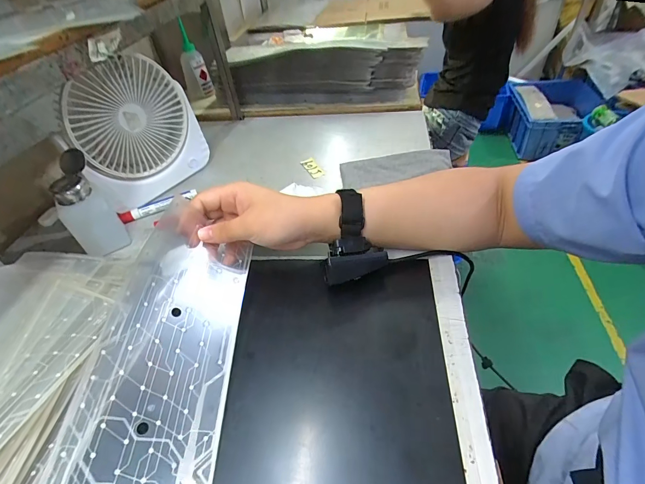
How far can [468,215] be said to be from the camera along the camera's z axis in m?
0.373

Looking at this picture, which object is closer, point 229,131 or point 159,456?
point 159,456

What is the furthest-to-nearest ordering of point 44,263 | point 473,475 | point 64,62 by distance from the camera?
1. point 44,263
2. point 64,62
3. point 473,475

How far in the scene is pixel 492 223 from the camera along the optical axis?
0.383 meters

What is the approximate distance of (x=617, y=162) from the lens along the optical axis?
25.3 cm

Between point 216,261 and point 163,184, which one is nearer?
point 216,261

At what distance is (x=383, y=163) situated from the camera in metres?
0.550

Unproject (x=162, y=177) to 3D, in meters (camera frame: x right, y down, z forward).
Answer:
(-0.258, -0.104, 0.543)

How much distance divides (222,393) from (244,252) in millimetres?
143

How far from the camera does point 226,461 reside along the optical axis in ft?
0.872

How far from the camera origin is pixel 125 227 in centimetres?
48.2

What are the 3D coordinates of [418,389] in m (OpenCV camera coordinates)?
(0.084, 0.128, 0.293)

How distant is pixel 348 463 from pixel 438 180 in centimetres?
30.1

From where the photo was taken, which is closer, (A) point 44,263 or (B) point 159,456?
(B) point 159,456

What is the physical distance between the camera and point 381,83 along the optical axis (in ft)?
2.455

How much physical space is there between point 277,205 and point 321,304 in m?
0.116

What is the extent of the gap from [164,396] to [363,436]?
16.7 centimetres

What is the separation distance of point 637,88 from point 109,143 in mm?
2858

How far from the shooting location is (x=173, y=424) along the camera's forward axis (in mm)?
273

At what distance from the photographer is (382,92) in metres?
0.761

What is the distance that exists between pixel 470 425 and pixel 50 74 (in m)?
0.463

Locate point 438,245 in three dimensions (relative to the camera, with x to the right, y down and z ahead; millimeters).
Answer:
(134, 3, 390)

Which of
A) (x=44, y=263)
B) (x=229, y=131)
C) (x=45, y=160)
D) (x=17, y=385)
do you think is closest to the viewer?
(x=17, y=385)
